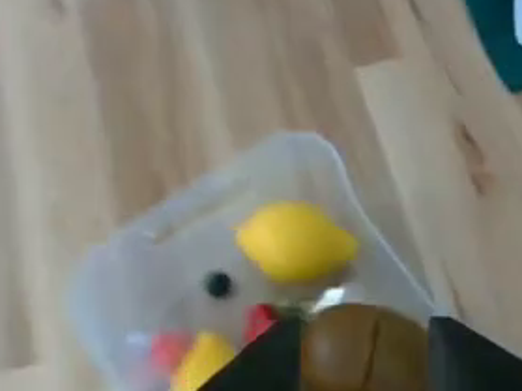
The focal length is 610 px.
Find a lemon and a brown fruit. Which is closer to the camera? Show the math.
Lemon: at (302, 247), depth ≈ 30.7 cm
Brown fruit: at (363, 350), depth ≈ 27.7 cm
Comparison: 27.7 < 30.7
Answer: brown fruit
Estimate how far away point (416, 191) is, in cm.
35.4
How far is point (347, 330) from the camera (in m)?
0.282
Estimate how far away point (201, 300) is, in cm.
33.7
